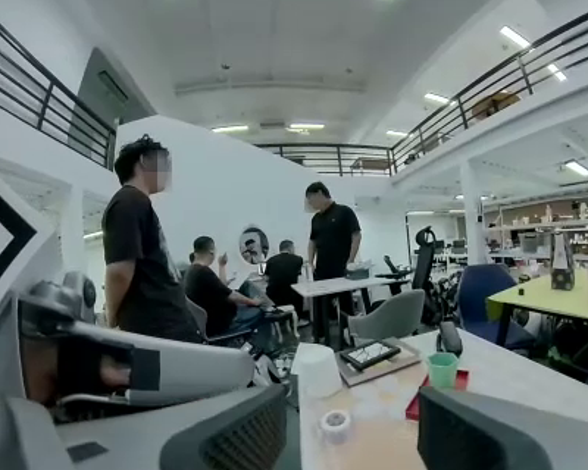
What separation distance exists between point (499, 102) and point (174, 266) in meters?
4.50

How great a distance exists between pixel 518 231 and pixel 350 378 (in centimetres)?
388.4

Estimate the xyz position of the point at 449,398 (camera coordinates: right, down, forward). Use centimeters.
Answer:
(5.4, 5.9, 5.3)

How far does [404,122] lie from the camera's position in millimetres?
4879

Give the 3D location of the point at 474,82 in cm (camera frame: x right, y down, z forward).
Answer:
(269.0, -267.4, 261.5)

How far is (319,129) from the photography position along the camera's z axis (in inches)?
223.26

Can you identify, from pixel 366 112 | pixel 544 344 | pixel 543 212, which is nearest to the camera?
pixel 544 344

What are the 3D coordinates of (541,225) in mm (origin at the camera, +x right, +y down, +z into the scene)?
(3143, -299, 1806)

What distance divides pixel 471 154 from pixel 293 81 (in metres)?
4.08

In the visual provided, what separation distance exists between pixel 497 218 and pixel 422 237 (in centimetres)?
255.9

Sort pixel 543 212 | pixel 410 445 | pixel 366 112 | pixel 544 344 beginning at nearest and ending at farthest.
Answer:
pixel 410 445, pixel 544 344, pixel 543 212, pixel 366 112

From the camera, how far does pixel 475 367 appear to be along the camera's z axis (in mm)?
379

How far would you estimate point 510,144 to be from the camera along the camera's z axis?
218.4 cm

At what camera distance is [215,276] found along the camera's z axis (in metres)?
1.76

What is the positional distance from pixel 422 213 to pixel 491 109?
327.1cm

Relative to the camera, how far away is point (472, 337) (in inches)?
21.22

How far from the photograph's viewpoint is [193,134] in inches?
116.53

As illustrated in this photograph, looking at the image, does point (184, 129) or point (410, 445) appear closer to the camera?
point (410, 445)

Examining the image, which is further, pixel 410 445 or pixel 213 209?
pixel 213 209

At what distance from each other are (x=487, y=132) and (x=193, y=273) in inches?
159.73

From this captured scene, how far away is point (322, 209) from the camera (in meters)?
2.16

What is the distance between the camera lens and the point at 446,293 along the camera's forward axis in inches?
91.13

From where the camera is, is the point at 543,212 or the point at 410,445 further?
the point at 543,212
